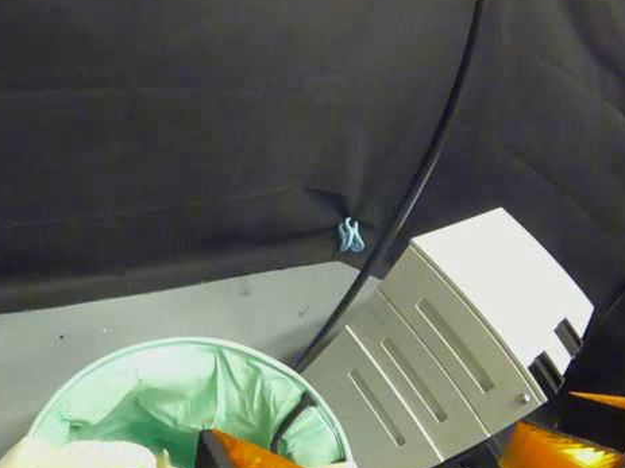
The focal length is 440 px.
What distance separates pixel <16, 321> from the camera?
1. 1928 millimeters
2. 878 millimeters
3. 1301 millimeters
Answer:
2
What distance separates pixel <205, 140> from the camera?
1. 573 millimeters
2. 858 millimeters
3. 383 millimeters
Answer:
2
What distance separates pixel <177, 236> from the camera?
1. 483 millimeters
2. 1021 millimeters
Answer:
2
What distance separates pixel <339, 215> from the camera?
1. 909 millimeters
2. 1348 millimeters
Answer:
2
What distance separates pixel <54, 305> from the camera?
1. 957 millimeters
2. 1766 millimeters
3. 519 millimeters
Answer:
1
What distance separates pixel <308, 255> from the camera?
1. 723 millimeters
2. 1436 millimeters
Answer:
2
